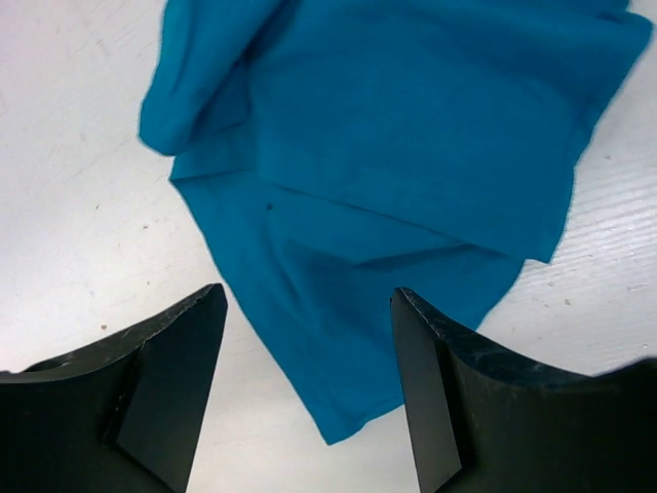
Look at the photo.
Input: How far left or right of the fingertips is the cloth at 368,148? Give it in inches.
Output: Right: 1.1 in
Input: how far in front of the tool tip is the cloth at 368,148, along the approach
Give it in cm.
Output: 8.3 cm
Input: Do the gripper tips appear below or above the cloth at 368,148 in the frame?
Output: Below
